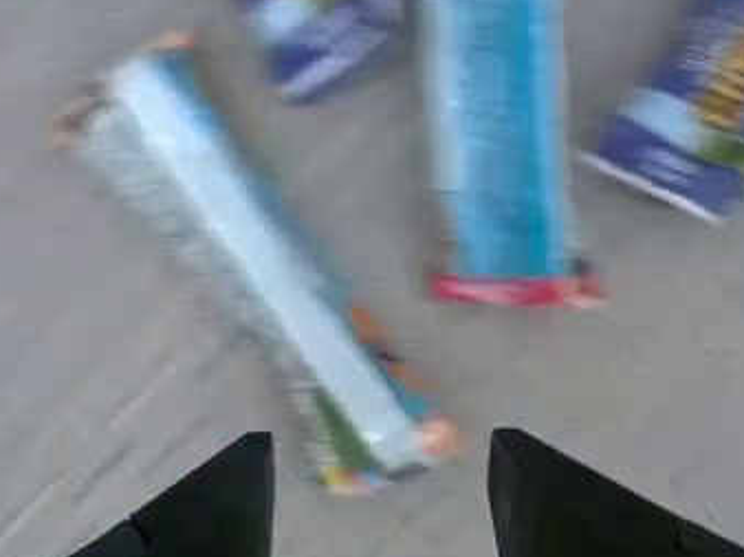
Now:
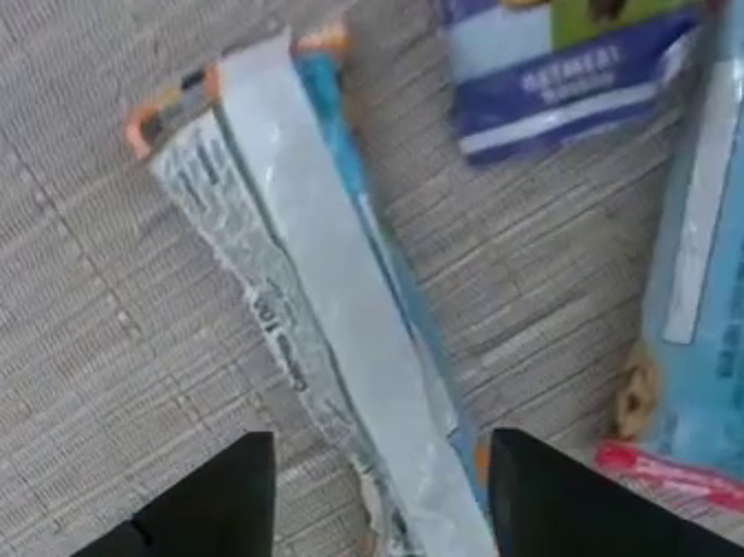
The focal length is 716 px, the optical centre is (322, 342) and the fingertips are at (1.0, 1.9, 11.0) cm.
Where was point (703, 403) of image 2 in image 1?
[482, 231]
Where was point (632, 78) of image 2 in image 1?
[375, 24]
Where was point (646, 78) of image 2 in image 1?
[382, 20]
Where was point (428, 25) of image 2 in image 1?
[242, 15]
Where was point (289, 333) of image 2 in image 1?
[199, 248]
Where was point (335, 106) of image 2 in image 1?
[194, 84]
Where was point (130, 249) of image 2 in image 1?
[78, 211]
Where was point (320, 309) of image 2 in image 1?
[213, 223]
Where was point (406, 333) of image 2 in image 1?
[281, 232]
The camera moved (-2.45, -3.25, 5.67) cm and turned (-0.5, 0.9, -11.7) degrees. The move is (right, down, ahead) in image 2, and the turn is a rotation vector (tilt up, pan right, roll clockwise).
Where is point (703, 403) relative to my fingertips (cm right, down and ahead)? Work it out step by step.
Match in image 1: (482, 231)
Lens distortion: small
With the camera's turn undone = (482, 231) rotated by (0.5, -0.9, 11.7) degrees = (490, 259)
Parallax in x = 490 - 703 = -213 px
Pixels from centre = 490 - 322 = 168 px
Depth = (focal length * move right - pixels from centre * move ahead) / parallax = (716 * (-2.45) - 168 * 5.67) / (-213) = (-1754.2 - 952.56) / (-213) = -2706.76 / (-213) = 12.7 cm
Right of the camera = (x - centre x) * depth / focal length = (703 - 322) * 12.7 / 716 = 6.8 cm
Down from the camera = (y - centre y) * depth / focal length = (403 - 342) * 12.7 / 716 = 1.1 cm
Offset = (right, down, depth) - fingertips = (6.8, 1.1, 12.7) - (1.0, 1.9, 11.0) = (5.8, -0.8, 1.7) cm
If I closed now, would that point be between the fingertips? no
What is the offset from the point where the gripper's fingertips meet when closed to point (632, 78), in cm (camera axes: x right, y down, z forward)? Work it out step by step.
Match in image 1: (375, 24)
Lens distortion: small
With the camera's turn undone = (375, 24) rotated by (0.5, -0.9, 11.7) degrees = (428, 33)
Parallax in x = 428 - 632 = -204 px
Pixels from centre = 428 - 322 = 106 px
Depth = (focal length * move right - pixels from centre * move ahead) / parallax = (716 * (-2.45) - 106 * 5.67) / (-204) = (-1754.2 - 601.02) / (-204) = -2355.22 / (-204) = 11.5 cm
Right of the camera = (x - centre x) * depth / focal length = (632 - 322) * 11.5 / 716 = 5.0 cm
Down from the camera = (y - centre y) * depth / focal length = (78 - 342) * 11.5 / 716 = -4.2 cm
Offset = (right, down, depth) - fingertips = (5.0, -4.2, 11.5) - (1.0, 1.9, 11.0) = (4.0, -6.1, 0.5) cm
If I closed now, would that point be between the fingertips? no
